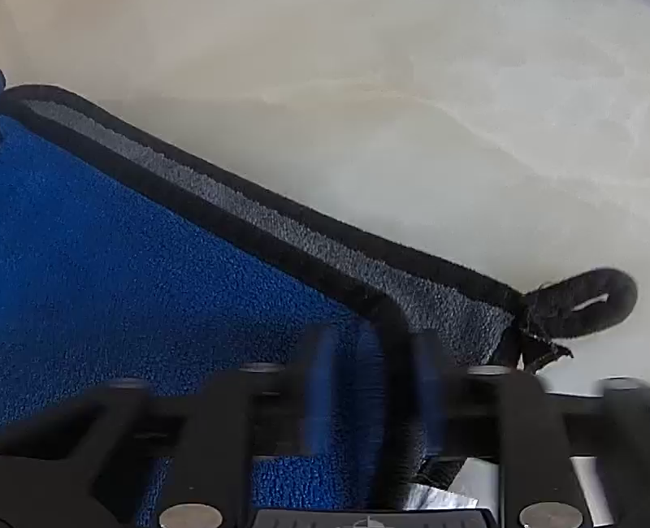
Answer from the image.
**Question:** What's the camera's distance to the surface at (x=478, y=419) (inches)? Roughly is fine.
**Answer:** 4 in

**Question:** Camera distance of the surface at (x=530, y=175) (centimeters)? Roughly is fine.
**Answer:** 21 cm

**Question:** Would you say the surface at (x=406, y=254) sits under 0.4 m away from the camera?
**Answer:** yes

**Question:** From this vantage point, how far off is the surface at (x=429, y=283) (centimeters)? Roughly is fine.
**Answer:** 18 cm

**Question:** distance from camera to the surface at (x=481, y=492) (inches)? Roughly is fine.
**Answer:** 5 in

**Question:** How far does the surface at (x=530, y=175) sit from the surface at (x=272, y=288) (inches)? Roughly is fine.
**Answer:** 4 in

